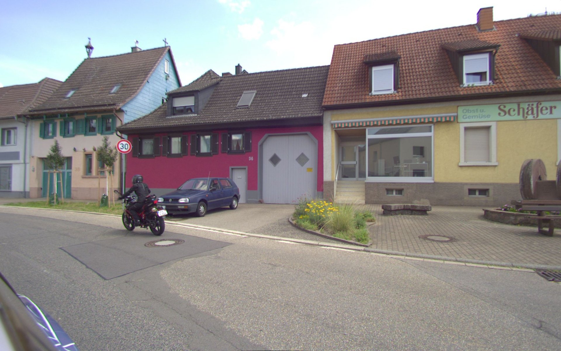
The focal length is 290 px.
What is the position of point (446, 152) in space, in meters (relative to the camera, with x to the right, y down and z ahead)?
(7.56, -0.96, 12.95)

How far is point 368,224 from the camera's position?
786 centimetres

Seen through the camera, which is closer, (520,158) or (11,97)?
(520,158)

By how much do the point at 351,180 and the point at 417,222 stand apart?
786cm

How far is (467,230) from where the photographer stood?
7.31 m

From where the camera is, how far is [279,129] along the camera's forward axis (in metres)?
15.6

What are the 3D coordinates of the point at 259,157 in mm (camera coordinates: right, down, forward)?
(-935, -912, 15899)

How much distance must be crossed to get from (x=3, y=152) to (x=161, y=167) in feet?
48.4

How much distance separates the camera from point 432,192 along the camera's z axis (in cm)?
1303

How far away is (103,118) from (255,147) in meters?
11.7

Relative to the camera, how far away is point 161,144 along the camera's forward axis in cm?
1798

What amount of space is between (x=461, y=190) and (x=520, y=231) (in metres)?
6.16

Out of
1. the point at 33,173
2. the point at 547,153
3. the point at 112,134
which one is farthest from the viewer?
the point at 33,173

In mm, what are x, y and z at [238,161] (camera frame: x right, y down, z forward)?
(-2123, -735, 16322)

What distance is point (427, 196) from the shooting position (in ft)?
42.9

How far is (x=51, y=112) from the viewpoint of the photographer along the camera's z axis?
20.4 metres

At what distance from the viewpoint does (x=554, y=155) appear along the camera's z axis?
11.7 meters

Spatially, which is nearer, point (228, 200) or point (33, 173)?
point (228, 200)

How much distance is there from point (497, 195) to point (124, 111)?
21.2 meters

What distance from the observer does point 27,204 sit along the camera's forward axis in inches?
672

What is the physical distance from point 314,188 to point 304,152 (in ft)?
6.32

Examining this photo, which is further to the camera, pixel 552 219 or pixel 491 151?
pixel 491 151

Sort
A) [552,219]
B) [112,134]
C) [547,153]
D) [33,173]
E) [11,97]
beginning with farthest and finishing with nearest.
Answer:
[11,97] → [33,173] → [112,134] → [547,153] → [552,219]
